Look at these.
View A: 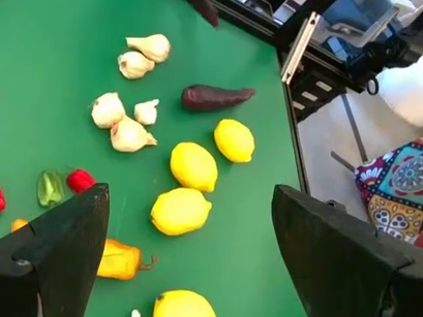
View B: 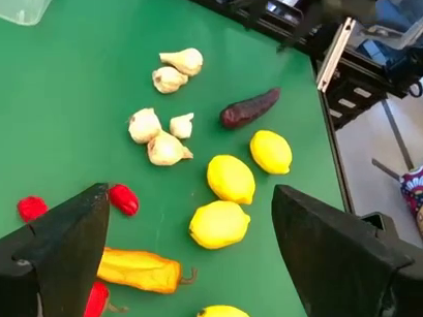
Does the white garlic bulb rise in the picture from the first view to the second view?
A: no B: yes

A

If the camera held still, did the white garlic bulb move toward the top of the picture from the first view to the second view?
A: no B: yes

A

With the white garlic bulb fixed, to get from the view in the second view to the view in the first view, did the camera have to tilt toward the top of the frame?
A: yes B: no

B

